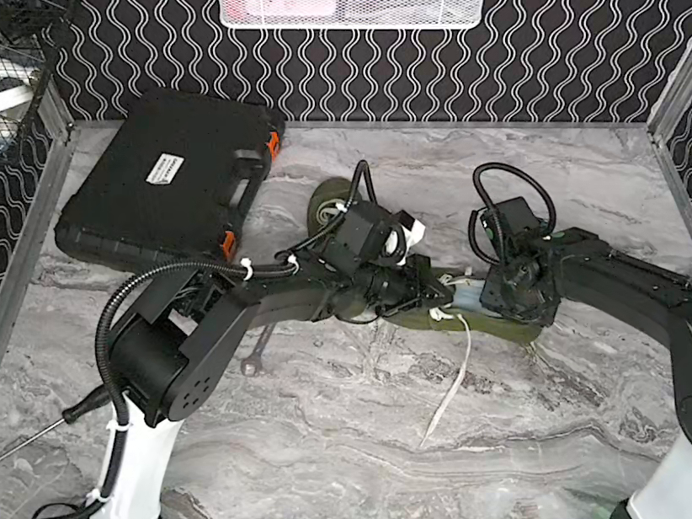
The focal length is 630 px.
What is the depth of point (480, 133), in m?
1.23
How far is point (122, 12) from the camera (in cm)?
108.3
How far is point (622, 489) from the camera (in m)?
0.82
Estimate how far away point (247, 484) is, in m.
0.83
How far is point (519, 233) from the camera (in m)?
0.78
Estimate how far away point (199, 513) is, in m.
0.81
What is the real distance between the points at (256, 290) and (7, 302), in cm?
64.5
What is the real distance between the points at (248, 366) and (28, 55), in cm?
57.1
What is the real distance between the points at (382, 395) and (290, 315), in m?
0.29
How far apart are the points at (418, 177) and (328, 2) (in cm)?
38.6
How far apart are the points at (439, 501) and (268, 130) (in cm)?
64.9
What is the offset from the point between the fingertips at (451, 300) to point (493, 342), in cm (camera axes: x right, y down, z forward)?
7.1, 7.0, 3.7
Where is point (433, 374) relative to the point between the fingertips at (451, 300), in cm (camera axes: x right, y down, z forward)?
-2.5, 10.9, 0.4
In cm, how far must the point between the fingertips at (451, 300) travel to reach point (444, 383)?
12.0
